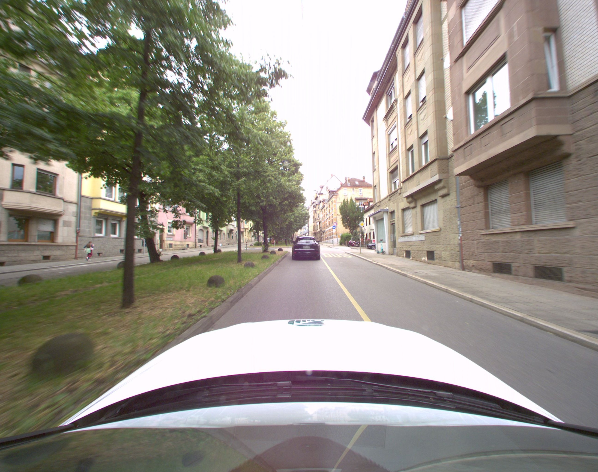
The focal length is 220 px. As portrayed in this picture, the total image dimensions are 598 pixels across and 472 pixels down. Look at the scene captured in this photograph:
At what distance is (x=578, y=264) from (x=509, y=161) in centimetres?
333

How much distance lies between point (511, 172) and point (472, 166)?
1.07 metres

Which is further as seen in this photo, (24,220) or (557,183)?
(24,220)

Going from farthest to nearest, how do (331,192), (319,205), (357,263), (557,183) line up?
(319,205) → (331,192) → (357,263) → (557,183)

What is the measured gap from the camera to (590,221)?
514 centimetres

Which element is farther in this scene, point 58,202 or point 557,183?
point 58,202

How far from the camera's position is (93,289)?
5.58m

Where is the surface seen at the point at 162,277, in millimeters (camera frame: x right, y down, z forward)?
(-4535, 1357, 7228)

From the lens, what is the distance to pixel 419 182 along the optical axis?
11.9 m

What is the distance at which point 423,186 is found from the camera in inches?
458

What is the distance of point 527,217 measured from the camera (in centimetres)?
668

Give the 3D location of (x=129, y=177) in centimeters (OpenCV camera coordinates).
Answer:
(-358, -116, 461)

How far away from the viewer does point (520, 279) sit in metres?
6.85

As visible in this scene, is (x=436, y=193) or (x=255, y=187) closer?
(x=436, y=193)

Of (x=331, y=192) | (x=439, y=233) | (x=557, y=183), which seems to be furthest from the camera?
(x=331, y=192)

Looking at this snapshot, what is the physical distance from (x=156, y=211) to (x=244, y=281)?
23.6ft

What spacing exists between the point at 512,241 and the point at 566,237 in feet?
4.91

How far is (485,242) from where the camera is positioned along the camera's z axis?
823cm

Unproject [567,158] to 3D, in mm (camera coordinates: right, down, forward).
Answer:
(6595, -1881, 5583)

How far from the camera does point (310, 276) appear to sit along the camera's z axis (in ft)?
28.5

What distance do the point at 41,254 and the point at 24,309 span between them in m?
17.4

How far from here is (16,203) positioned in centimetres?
1399

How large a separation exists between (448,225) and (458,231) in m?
0.76
